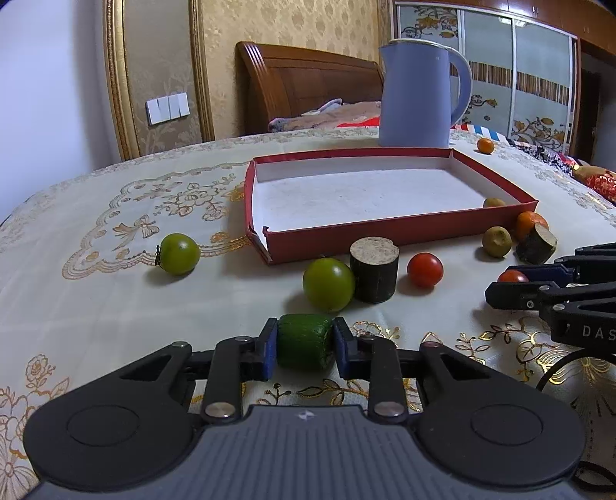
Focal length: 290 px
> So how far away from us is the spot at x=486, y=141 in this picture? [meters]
0.537
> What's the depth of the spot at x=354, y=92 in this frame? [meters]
1.856
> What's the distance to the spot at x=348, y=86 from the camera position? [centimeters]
178.2
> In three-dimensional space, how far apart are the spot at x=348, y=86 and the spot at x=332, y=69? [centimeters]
23.0
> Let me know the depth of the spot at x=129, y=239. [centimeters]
27.5
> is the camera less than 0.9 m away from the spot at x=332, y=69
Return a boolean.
false
